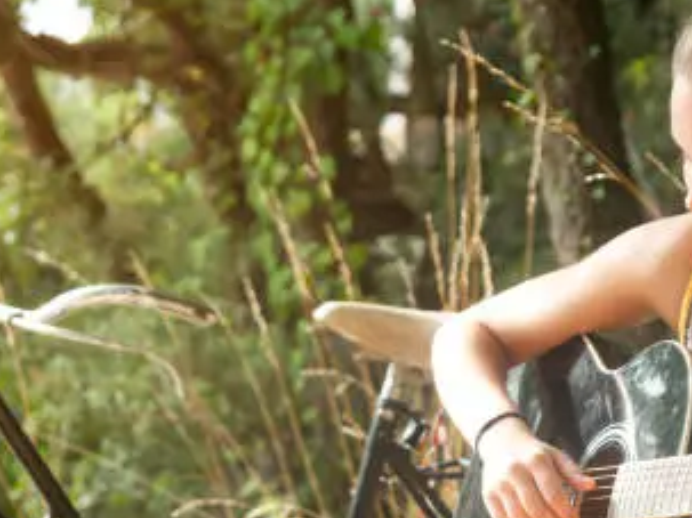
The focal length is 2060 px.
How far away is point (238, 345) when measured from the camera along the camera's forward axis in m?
5.94

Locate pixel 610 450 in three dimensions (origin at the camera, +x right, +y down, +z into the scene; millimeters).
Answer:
(285, 206, 2209)

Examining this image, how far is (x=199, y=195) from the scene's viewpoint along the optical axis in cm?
700

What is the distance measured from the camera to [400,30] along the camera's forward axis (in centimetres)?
675

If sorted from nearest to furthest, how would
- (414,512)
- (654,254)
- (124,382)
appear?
1. (654,254)
2. (414,512)
3. (124,382)

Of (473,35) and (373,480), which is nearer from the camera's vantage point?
(373,480)

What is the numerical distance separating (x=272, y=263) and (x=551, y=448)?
3.90m

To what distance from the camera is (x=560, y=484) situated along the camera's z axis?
2138mm

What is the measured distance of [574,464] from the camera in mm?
2186

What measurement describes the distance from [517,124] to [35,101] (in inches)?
63.1

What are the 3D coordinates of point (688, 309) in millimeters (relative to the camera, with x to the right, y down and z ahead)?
(378, 55, 2265)

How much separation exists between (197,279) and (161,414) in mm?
422

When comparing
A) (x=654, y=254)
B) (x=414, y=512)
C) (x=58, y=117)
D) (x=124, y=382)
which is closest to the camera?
(x=654, y=254)

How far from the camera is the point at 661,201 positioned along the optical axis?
6.03 metres

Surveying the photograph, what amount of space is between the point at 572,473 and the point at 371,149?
4.43 m

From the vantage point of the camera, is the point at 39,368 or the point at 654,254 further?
the point at 39,368

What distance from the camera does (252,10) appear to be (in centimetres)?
593

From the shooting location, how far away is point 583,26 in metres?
4.97

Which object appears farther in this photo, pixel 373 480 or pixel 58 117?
pixel 58 117

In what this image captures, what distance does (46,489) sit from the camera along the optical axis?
276cm

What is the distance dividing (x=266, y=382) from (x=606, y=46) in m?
1.79

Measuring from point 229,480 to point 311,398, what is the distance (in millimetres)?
545

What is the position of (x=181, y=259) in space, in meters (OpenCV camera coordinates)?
(-0.54, 0.00, 6.81)
